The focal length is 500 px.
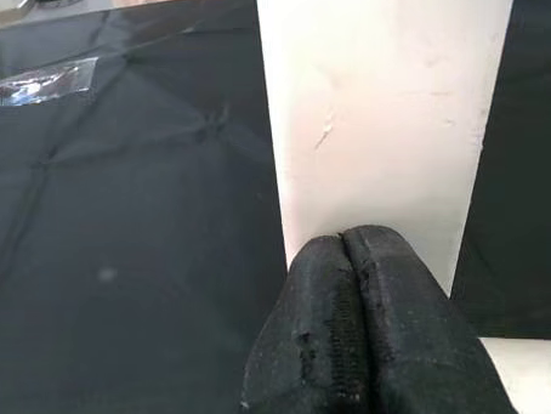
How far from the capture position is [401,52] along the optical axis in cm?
8.1

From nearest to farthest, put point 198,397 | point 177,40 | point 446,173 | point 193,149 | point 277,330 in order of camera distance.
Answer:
point 277,330 < point 446,173 < point 198,397 < point 193,149 < point 177,40

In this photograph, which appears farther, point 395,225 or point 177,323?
point 177,323

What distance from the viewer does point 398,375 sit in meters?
0.058

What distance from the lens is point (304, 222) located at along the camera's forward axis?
0.098 meters

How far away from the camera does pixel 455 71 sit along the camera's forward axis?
82mm

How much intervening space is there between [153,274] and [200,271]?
0.023 m

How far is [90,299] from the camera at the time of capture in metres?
0.241

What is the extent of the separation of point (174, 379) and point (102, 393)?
0.028m

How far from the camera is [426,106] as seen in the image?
0.279ft

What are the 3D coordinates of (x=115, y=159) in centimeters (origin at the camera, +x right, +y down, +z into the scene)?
(-10.4, -3.1, 33.5)

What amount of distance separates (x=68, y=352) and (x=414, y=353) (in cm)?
19.5

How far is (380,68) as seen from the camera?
0.271 feet

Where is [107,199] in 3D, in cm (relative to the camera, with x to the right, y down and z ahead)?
(-9.8, -0.4, 30.1)

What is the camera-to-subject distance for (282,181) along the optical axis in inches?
3.80

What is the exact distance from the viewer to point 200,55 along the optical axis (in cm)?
45.9

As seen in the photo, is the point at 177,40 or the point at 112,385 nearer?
the point at 112,385

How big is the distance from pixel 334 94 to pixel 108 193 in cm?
24.7

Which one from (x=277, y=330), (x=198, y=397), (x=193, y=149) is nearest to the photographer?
(x=277, y=330)

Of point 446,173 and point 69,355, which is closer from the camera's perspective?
point 446,173

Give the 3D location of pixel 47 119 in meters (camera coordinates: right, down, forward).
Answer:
(-0.173, -0.067, 0.393)

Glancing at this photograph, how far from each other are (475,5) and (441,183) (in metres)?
0.032

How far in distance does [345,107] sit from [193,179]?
0.749ft
